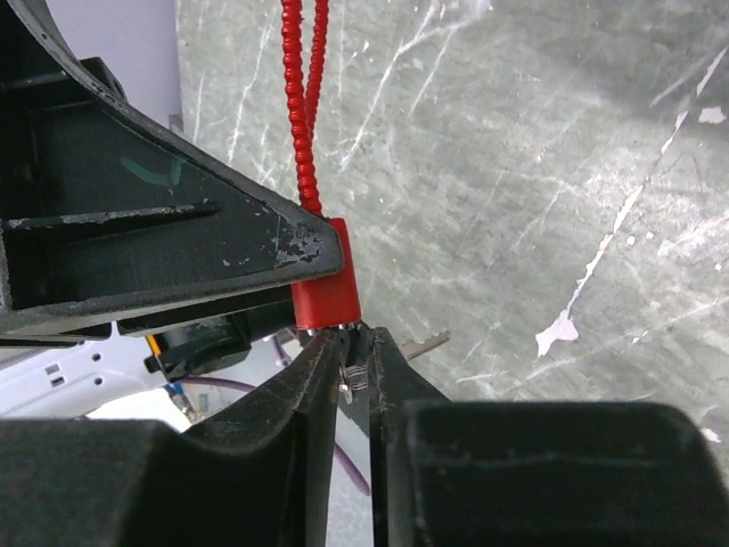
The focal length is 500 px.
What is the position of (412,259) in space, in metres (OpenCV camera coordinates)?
(0.034, -0.010, 0.349)

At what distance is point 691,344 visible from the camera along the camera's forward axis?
0.216 metres

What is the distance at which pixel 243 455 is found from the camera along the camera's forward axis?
4.5 centimetres

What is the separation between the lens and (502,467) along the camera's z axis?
0.031 metres

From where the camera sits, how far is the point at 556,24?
218mm

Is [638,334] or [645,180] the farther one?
[638,334]

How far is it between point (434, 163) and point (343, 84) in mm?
97

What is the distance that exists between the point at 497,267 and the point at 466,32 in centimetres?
12.9

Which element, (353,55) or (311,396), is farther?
(353,55)

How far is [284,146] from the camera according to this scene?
436mm

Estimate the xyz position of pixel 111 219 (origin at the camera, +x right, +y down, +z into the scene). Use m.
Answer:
(-0.063, -0.013, 0.123)

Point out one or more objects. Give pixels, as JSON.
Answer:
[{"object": "small silver key", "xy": [352, 376]}]

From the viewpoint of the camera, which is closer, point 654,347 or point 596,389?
point 654,347

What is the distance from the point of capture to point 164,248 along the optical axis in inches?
5.17

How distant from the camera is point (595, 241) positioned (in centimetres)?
23.7

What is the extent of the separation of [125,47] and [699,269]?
1.913ft

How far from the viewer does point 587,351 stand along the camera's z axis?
0.852 ft

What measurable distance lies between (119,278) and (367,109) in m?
0.245
